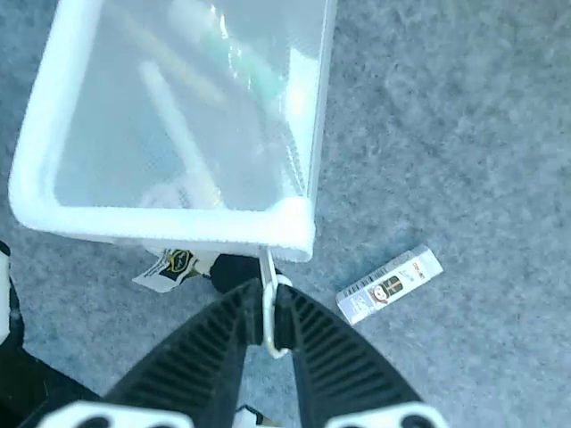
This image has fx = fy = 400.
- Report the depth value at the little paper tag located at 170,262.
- 0.231 metres
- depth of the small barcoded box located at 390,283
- 0.221 metres
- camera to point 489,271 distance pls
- 0.237 metres
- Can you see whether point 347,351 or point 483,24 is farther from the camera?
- Point 483,24
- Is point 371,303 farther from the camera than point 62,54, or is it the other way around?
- Point 371,303
